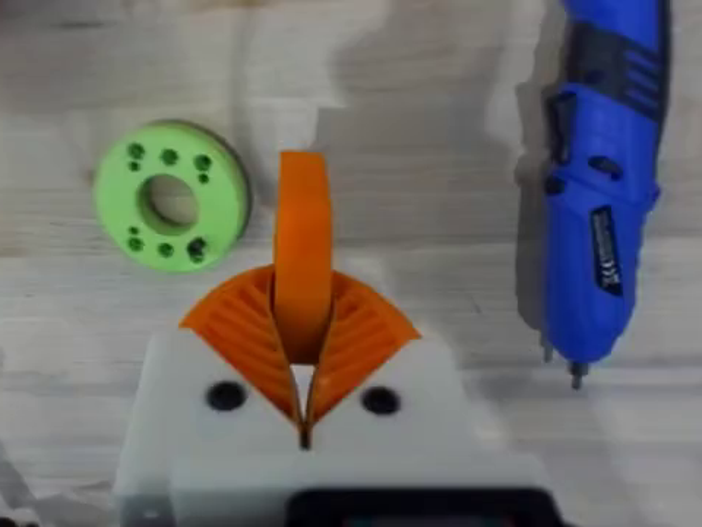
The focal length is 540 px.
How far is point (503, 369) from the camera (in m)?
0.355
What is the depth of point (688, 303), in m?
0.324
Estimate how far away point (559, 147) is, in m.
0.270
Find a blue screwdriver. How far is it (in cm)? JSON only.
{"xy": [607, 109], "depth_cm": 25.1}
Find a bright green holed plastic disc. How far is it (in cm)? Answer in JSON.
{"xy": [171, 148], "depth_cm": 30.2}
